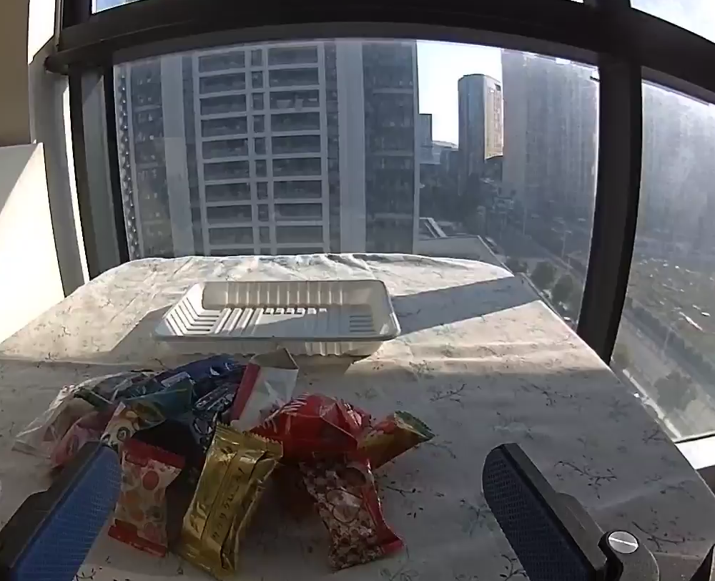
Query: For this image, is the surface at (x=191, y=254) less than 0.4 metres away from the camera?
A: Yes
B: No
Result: B
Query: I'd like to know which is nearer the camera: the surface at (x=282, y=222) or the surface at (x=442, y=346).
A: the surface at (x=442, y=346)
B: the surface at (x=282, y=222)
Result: A
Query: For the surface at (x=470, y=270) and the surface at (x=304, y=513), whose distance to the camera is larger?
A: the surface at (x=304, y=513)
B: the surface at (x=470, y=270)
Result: B
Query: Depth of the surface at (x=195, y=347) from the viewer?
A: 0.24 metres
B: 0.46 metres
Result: B
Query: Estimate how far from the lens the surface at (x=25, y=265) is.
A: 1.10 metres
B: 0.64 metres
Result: B
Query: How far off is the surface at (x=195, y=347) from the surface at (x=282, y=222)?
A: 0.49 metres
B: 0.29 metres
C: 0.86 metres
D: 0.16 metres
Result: A
